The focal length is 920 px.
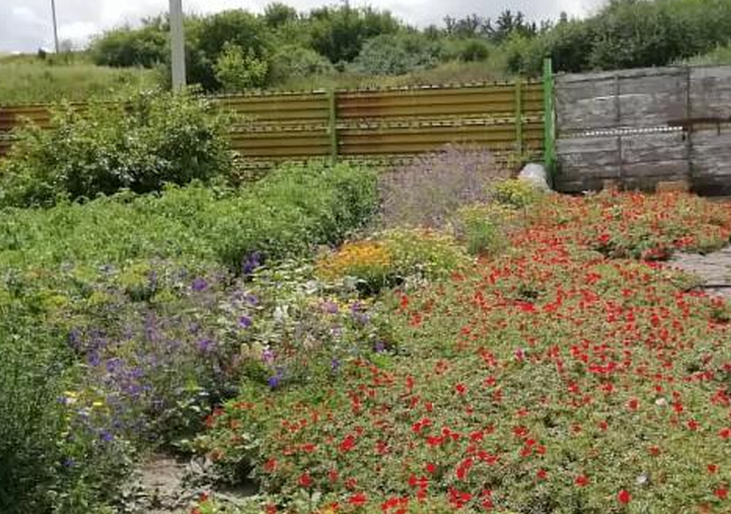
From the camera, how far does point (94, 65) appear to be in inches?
1455

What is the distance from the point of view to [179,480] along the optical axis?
441 centimetres

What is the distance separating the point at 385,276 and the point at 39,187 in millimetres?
6150

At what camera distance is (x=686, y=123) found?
13.6 m

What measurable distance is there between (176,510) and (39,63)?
3642 cm

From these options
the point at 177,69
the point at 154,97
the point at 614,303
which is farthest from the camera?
the point at 177,69

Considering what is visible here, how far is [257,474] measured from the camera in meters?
4.28

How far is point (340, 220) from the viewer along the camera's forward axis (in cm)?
988

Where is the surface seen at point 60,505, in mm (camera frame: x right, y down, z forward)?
(-1184, 964, 3723)

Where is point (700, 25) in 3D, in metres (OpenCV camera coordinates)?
(9.49, -6.55, 25.36)

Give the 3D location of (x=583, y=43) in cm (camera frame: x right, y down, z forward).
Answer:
(630, -619, 2617)

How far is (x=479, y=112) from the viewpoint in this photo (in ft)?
48.3

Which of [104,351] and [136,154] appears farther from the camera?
[136,154]

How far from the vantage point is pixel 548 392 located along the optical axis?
476 cm

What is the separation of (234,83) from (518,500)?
2360 centimetres

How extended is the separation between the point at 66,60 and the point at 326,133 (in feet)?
89.3

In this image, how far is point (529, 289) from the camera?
7241mm

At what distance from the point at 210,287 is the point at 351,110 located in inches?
389

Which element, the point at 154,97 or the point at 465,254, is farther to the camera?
the point at 154,97

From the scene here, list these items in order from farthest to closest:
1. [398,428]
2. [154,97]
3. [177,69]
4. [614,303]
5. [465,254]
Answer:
[177,69] > [154,97] > [465,254] > [614,303] > [398,428]

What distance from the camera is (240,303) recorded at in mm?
5845

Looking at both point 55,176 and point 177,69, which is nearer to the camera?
point 55,176

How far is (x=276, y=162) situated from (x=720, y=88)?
7.33 metres
